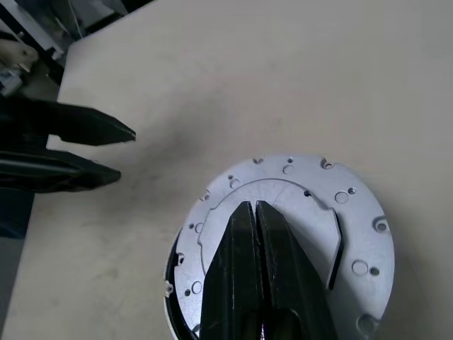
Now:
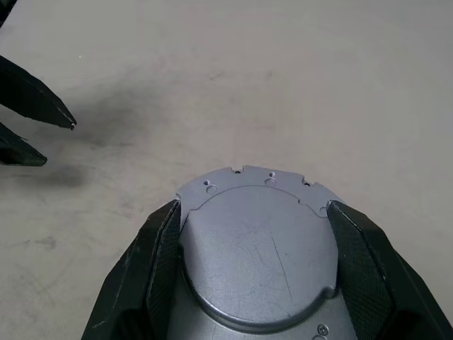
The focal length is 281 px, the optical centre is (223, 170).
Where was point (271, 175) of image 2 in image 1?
moved
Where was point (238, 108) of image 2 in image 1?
[257, 125]
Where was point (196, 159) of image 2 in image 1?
hidden
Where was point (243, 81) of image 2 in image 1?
[257, 95]
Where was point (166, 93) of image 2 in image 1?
[192, 129]
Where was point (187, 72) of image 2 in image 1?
[206, 102]
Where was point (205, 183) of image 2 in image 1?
moved
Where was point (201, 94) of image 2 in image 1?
[221, 121]
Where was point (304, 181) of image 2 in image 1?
moved
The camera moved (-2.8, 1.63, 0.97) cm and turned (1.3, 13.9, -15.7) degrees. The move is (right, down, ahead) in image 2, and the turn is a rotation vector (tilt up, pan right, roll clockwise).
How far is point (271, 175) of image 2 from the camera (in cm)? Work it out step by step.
Match in image 1: it moved, so can't triangulate
Estimated depth: about 11.8 cm
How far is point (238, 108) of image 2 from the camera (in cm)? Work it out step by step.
Match in image 1: (257, 125)
Lens distortion: small
Without the rotation = (257, 125) rotated by (-1.3, -13.9, 15.7) degrees = (199, 133)
Parallax in x = 199 - 238 = -39 px
Pixels from centre = 199 - 223 = -24 px
Depth = (focal length * move right - pixels from centre * move ahead) / parallax = (281 * (-2.8) - (-24) * 0.97) / (-39) = (-786.8 - (-23.28)) / (-39) = -763.52 / (-39) = 19.6 cm
